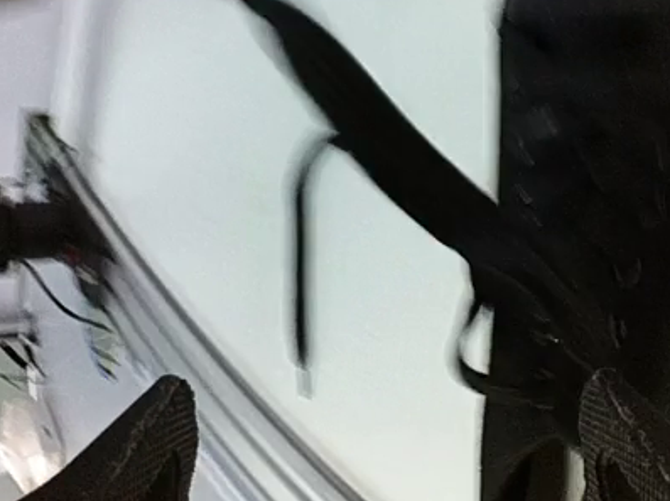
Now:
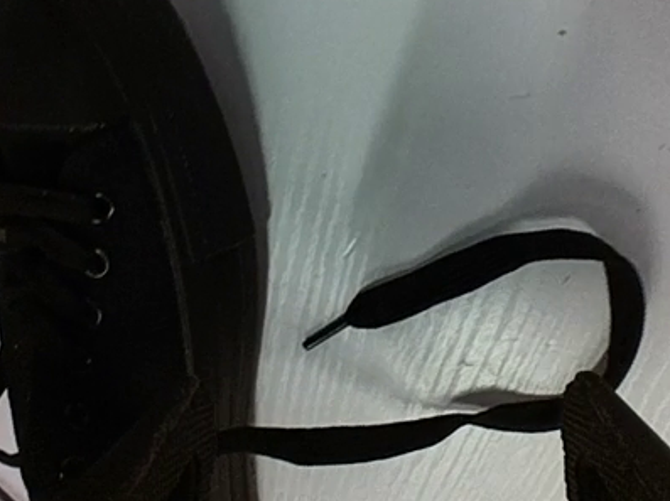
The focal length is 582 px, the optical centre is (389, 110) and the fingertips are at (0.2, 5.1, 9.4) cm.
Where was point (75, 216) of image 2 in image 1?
[657, 94]
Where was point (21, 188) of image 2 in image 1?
[589, 70]
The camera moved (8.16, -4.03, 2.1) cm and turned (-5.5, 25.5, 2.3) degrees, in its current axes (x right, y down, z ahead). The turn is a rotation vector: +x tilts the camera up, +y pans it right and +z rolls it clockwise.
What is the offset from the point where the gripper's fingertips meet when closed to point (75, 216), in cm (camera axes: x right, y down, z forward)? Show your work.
Same point in image 1: (657, 94)
Lens distortion: too large to triangulate
Estimated depth ≈ 13.6 cm
Right of the camera ≈ -8.2 cm
Down from the camera ≈ 2.8 cm
Offset = (right, down, depth) - fingertips = (-8.2, 2.8, 13.6) - (0.2, 5.1, 9.4) = (-8.4, -2.3, 4.2) cm
If I closed now, would that point be between the fingertips? no
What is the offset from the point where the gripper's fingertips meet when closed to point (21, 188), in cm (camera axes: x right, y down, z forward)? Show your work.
Same point in image 1: (589, 70)
Lens distortion: too large to triangulate
Estimated depth ≈ 13.8 cm
Right of the camera ≈ -10.2 cm
Down from the camera ≈ 2.1 cm
Offset = (right, down, depth) - fingertips = (-10.2, 2.1, 13.8) - (0.2, 5.1, 9.4) = (-10.4, -3.0, 4.4) cm
If I closed now, would that point be between the fingertips? no
